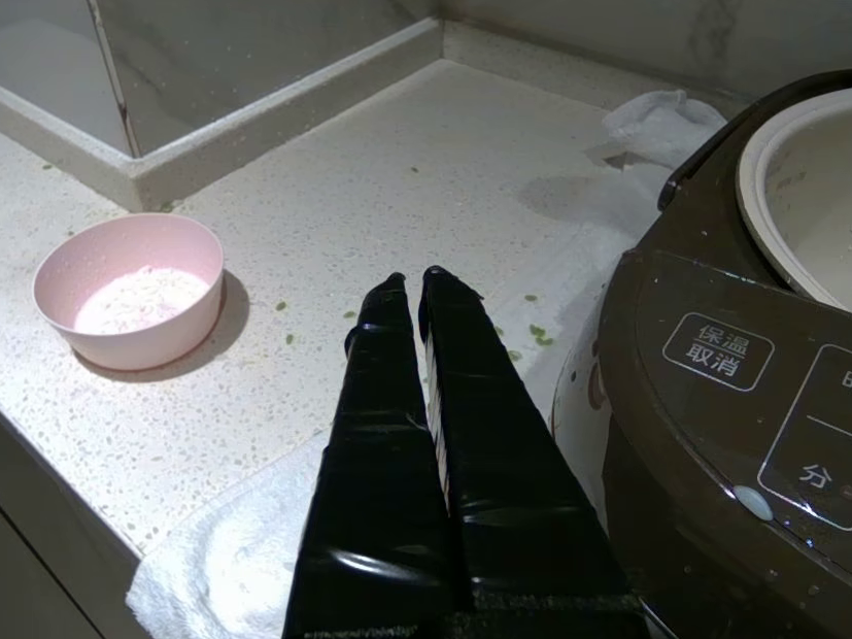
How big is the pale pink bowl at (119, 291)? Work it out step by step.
True size ≈ 12.3 cm
Opposite edges: (33, 291), (222, 291)
Size in pixels = 222 - 33 = 189 px
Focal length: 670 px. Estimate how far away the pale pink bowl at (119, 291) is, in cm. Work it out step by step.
Depth = focal length · true size / size in pixels = 670 · 12.3 / 189 = 43.6 cm
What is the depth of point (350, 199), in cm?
55.8
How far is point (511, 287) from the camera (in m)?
0.47
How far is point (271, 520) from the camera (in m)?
0.34
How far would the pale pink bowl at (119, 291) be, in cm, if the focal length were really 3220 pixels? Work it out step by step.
Depth = focal length · true size / size in pixels = 3220 · 12.3 / 189 = 209.6 cm
